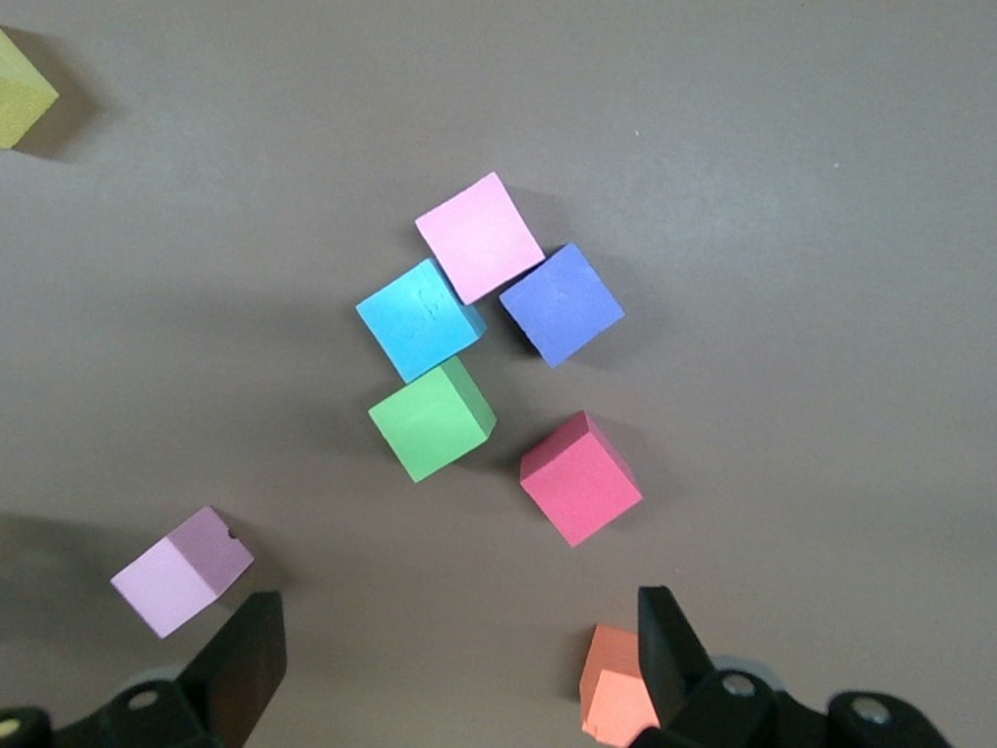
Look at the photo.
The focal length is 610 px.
Q: After rotating the image 360 degrees, is the pink block near [479, 237] on the right or left of the lilac-pink block near [184, 572]?
A: Right.
Q: If the lilac-pink block near [184, 572] were shoved straight away from the blue block near [416, 318], which way would it slide in the camera's view, left or right?
A: Left.
